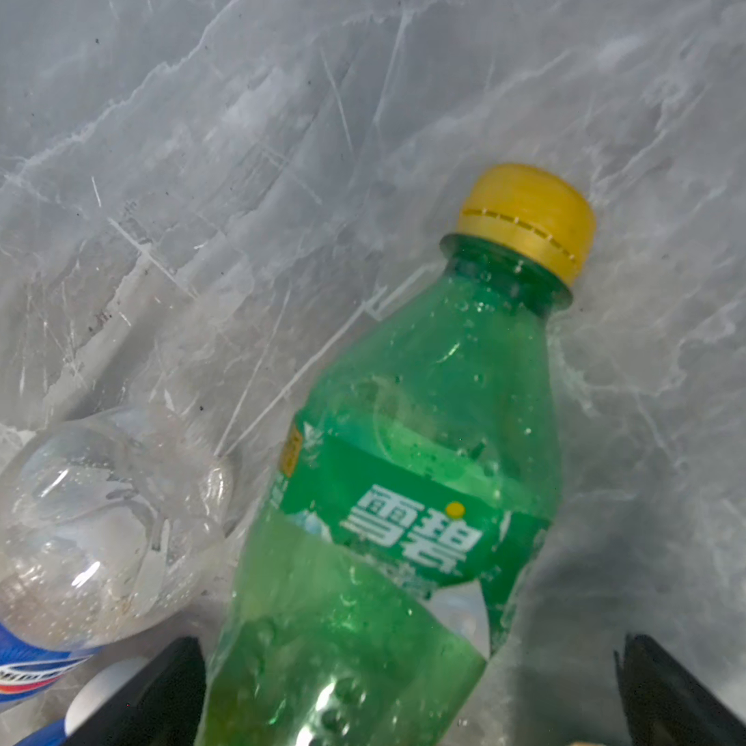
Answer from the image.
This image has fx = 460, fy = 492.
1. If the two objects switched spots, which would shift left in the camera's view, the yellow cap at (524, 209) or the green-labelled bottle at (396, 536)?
The yellow cap.
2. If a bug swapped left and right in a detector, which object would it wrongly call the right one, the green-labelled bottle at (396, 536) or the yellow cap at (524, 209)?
The green-labelled bottle.
